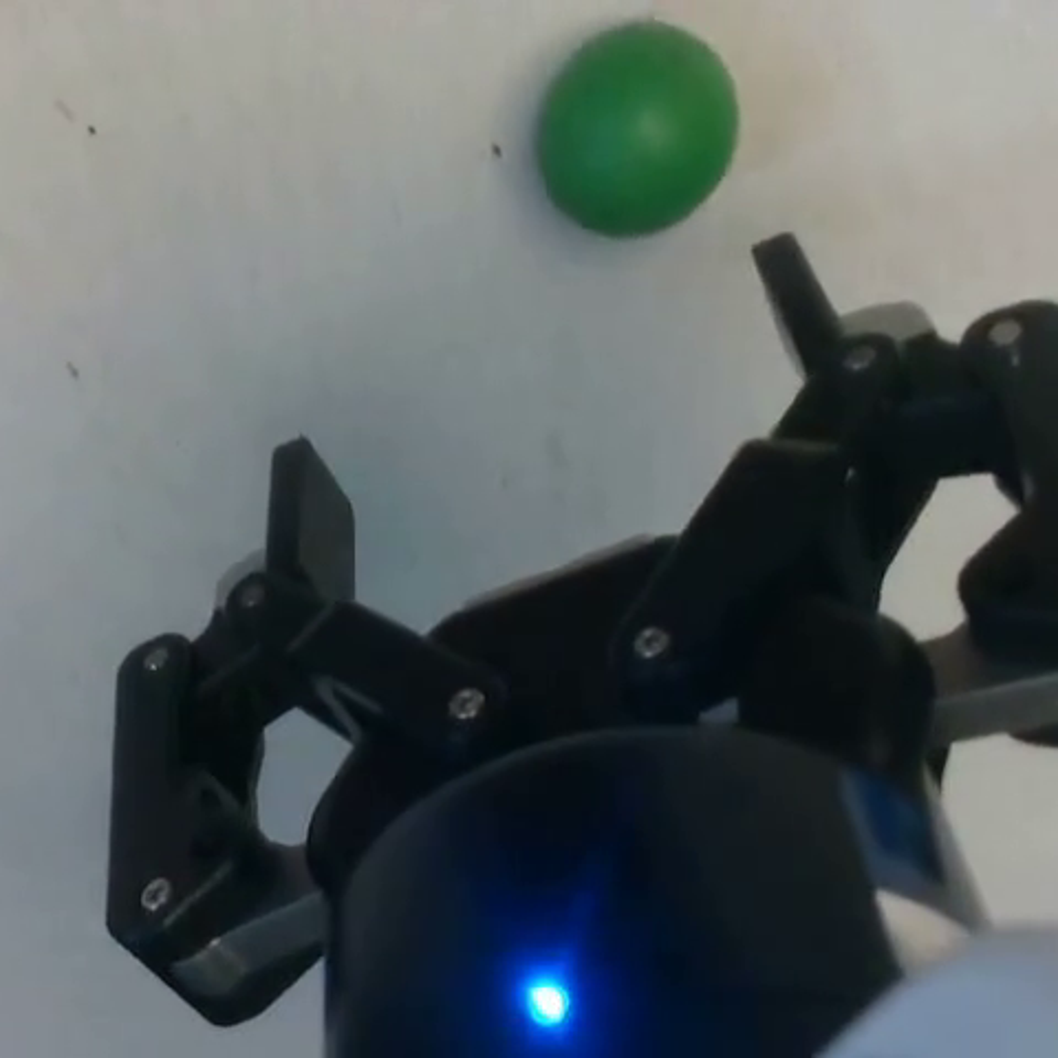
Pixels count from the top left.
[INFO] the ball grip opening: 4.2 centimetres
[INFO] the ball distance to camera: 27.5 centimetres
